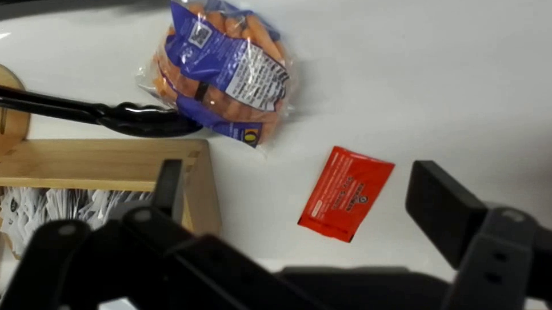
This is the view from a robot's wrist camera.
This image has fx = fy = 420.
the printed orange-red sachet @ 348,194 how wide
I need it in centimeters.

About 4.6cm.

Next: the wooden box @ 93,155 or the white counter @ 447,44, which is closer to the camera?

Should be the white counter.

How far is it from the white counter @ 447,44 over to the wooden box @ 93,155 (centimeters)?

About 26.1cm apart.

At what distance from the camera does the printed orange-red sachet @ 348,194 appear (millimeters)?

Maybe 321mm.

